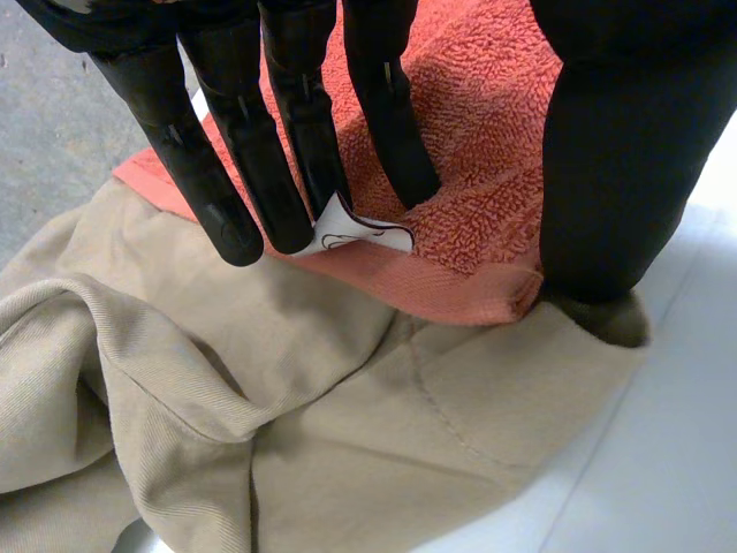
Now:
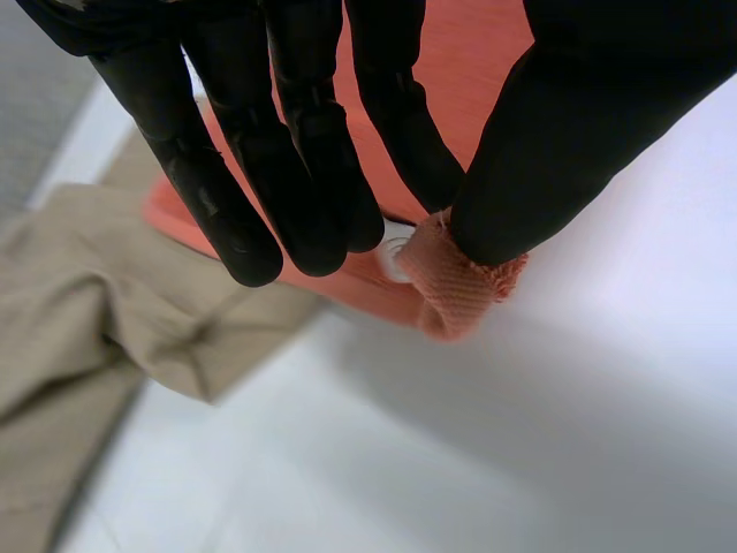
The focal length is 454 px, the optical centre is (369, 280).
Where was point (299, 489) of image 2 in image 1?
out of view
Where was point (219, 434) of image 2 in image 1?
out of view
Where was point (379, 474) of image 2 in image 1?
out of view
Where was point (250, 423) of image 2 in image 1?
out of view
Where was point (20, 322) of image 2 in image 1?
out of view
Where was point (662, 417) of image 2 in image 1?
out of view
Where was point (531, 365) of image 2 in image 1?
out of view
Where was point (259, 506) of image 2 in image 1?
out of view
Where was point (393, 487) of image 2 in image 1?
out of view
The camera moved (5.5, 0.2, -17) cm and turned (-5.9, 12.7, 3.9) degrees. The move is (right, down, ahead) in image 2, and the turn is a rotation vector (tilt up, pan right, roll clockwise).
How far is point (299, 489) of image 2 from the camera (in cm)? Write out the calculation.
Match in image 1: out of view, so can't triangulate
Estimated depth ≈ 24.2 cm
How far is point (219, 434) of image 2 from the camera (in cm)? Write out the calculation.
Match in image 1: out of view, so can't triangulate
Estimated depth ≈ 27.7 cm
